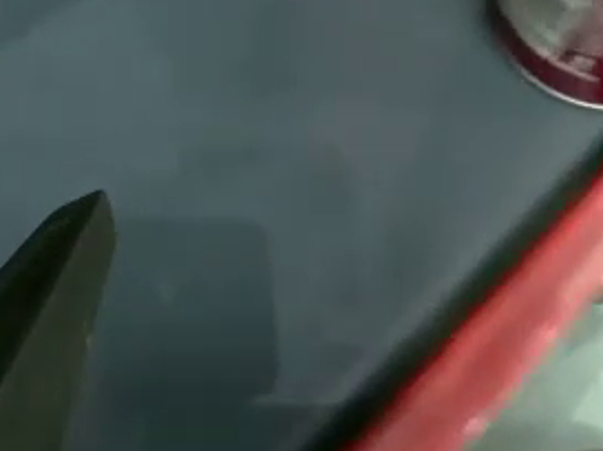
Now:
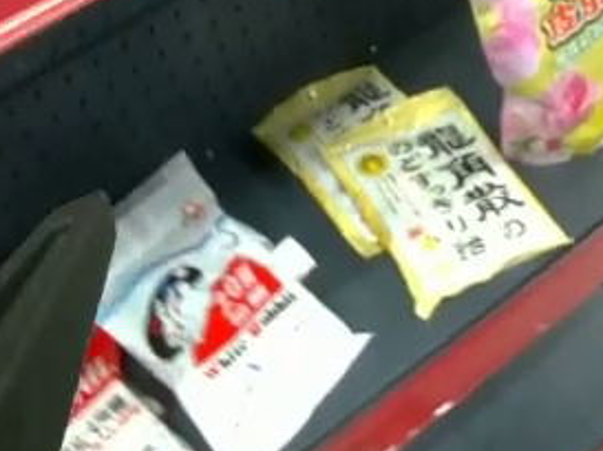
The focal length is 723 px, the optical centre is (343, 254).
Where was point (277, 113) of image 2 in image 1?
hidden
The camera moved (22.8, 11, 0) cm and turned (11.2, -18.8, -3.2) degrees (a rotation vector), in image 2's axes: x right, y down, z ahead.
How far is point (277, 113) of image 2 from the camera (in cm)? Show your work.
In image 1: hidden, so can't triangulate
Depth ≈ 66.9 cm
